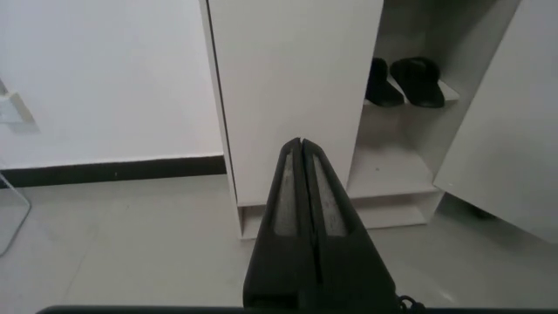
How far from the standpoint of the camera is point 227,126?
46.7 cm

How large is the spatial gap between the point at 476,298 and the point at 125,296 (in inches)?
28.99

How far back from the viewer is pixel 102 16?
590 millimetres

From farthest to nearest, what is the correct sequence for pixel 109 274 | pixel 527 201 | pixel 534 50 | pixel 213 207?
1. pixel 213 207
2. pixel 109 274
3. pixel 527 201
4. pixel 534 50

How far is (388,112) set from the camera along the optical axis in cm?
80.3

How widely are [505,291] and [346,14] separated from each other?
65.8 centimetres

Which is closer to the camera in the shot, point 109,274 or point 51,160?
point 109,274

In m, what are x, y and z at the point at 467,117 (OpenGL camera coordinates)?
(0.354, 0.082, -0.526)

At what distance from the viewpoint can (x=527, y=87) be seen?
451 millimetres

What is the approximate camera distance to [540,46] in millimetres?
419

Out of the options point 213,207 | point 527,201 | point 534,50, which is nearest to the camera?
point 534,50

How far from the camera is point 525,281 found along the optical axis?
626 mm

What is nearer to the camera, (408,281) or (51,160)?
(408,281)

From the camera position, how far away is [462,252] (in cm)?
67.4

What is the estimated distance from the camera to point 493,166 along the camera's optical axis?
0.54 metres

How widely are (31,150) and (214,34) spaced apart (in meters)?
0.71

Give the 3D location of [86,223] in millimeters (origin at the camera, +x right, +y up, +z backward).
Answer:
(-494, -161, -742)

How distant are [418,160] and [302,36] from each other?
1.581 feet

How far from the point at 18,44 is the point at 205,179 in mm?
515

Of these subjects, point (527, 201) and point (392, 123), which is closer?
point (527, 201)

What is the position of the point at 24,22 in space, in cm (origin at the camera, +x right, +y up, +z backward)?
(-51.5, 28.6, -58.6)

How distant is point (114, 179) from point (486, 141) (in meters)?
0.92

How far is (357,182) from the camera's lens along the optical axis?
661mm
